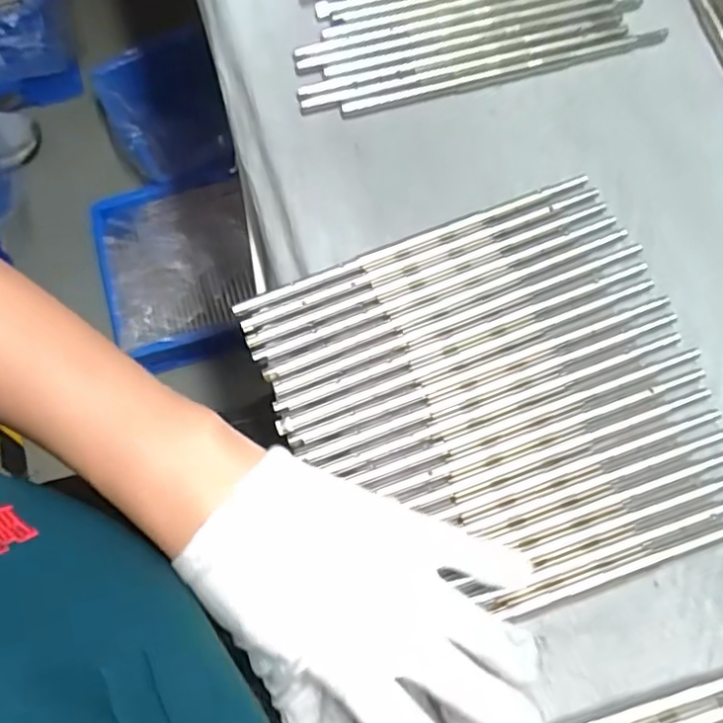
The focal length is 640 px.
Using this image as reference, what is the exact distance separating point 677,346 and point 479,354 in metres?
0.103

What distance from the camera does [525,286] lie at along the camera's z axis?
344 millimetres

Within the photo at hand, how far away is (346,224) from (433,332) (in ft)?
0.261

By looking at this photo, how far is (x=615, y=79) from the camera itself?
1.287 ft

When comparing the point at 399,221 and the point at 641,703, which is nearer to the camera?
the point at 641,703

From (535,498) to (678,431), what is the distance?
8.1cm

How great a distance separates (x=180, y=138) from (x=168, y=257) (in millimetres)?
324

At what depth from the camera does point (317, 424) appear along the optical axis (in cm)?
32.1

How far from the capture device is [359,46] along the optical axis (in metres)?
0.397

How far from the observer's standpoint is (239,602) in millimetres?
243

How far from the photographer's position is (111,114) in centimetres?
112.8

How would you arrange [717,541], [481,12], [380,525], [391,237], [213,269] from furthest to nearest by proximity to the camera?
[213,269] > [481,12] > [391,237] > [717,541] > [380,525]

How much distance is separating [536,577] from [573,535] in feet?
0.088

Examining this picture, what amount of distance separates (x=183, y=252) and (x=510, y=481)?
836 mm

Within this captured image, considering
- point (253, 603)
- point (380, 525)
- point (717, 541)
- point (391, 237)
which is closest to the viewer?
point (253, 603)

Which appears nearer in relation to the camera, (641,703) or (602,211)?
(641,703)

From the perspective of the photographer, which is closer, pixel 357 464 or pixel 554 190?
pixel 357 464

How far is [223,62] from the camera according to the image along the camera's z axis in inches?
16.13

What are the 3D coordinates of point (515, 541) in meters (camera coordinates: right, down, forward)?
(0.072, 0.085, 0.299)

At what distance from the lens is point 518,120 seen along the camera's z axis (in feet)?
1.246

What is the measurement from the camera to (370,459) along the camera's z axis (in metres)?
0.314

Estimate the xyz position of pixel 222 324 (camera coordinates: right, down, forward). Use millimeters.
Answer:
(-221, -59, 1012)

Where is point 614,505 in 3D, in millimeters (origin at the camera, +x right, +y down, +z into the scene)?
(122, 69, 306)
